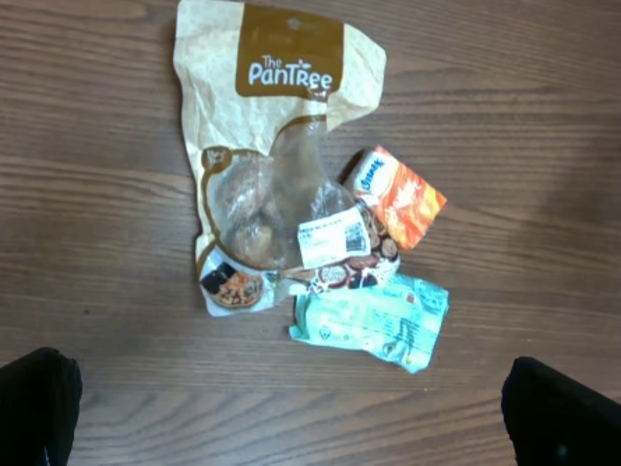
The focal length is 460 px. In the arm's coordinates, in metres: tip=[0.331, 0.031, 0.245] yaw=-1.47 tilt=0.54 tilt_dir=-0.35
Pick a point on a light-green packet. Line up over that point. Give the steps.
Light-green packet: pixel (383, 320)
Spot straight below the gripper: (202, 271)
Gap right in the picture ≈ 0.135 m
Gap up in the picture ≈ -0.038 m
Picture right, in the arm's axes = (cos(yaw), sin(yaw)) = (cos(-1.47), sin(-1.47)) = (0.101, -0.995)
Picture up, in the arm's axes = (-sin(yaw), cos(yaw)) = (0.995, 0.101)
Move = gap right * picture right + gap up * picture up = 0.135 * (0.101, -0.995) + (-0.038) * (0.995, 0.101) = (-0.024, -0.138) m
New position = tip + move = (0.331, 0.031) + (-0.024, -0.138) = (0.307, -0.107) m
Distance to move = sqrt((-0.024)^2 + (-0.138)^2) = 0.140 m
Already lined up (within 0.02 m)? 0.140 >= 0.02, so no
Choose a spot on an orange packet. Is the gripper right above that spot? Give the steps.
Orange packet: pixel (403, 201)
Spot straight below the gripper: (202, 271)
Gap right in the picture ≈ 0.152 m
Gap up in the picture ≈ 0.052 m
Picture right, in the arm's axes = (cos(yaw), sin(yaw)) = (cos(-1.47), sin(-1.47)) = (0.101, -0.995)
Picture up, in the arm's axes = (-sin(yaw), cos(yaw)) = (0.995, 0.101)
Move = gap right * picture right + gap up * picture up = 0.152 * (0.101, -0.995) + 0.052 * (0.995, 0.101) = (0.067, -0.146) m
New position = tip + move = (0.331, 0.031) + (0.067, -0.146) = (0.398, -0.115) m
Distance to move = sqrt(0.067^2 + (-0.146)^2) = 0.161 m
Lined up (within 0.02 m)? 0.161 >= 0.02, so no
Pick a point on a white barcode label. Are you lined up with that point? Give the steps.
White barcode label: pixel (332, 236)
Spot straight below the gripper: (202, 271)
Gap right in the picture ≈ 0.085 m
Gap up in the picture ≈ 0.026 m
Picture right, in the arm's axes = (cos(yaw), sin(yaw)) = (cos(-1.47), sin(-1.47)) = (0.101, -0.995)
Picture up, in the arm's axes = (-sin(yaw), cos(yaw)) = (0.995, 0.101)
Move = gap right * picture right + gap up * picture up = 0.085 * (0.101, -0.995) + 0.026 * (0.995, 0.101) = (0.034, -0.082) m
New position = tip + move = (0.331, 0.031) + (0.034, -0.082) = (0.365, -0.051) m
Distance to move = sqrt(0.034^2 + (-0.082)^2) = 0.089 m
Lined up (within 0.02 m)? 0.089 >= 0.02, so no
